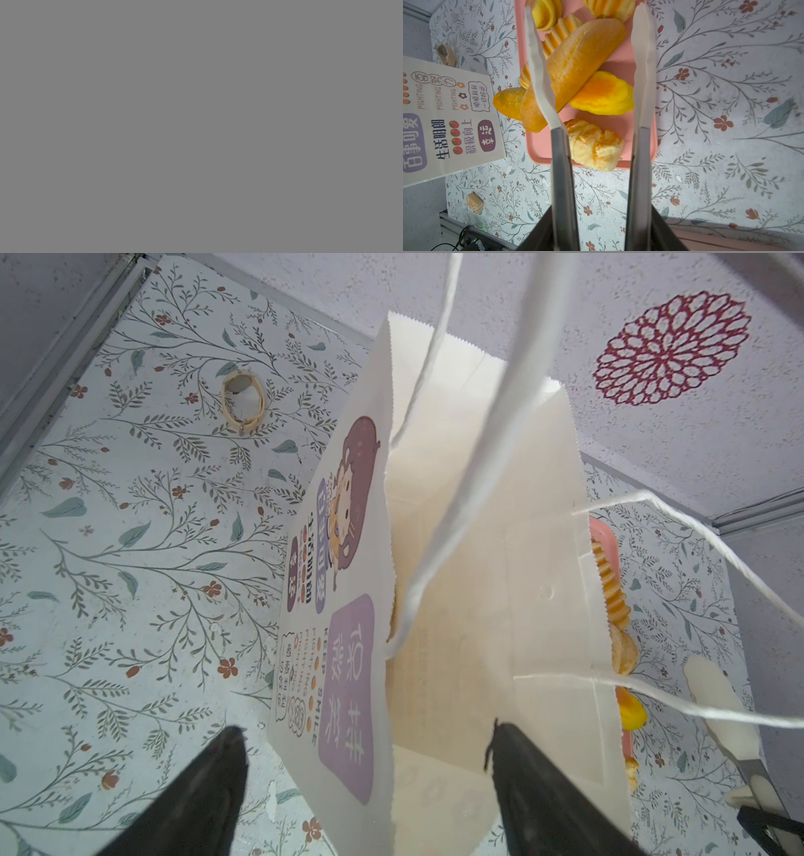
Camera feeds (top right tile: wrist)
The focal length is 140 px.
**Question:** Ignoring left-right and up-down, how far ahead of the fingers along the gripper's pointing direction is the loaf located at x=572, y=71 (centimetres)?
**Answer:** 12.0cm

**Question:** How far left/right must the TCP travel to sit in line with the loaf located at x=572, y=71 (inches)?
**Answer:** 1.4in to the left

